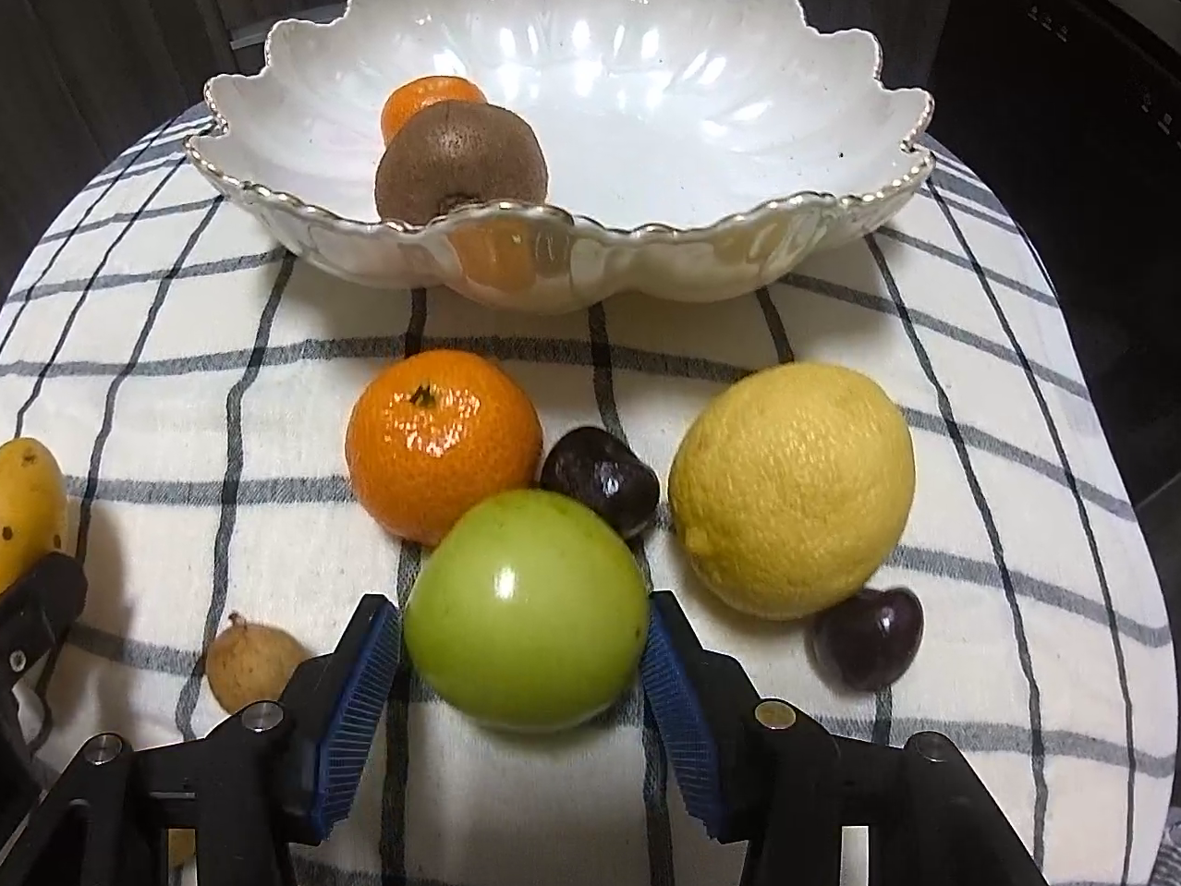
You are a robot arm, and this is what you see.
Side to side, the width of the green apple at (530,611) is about 4.5 centimeters.
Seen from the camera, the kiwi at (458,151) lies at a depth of 15.0 centimeters.
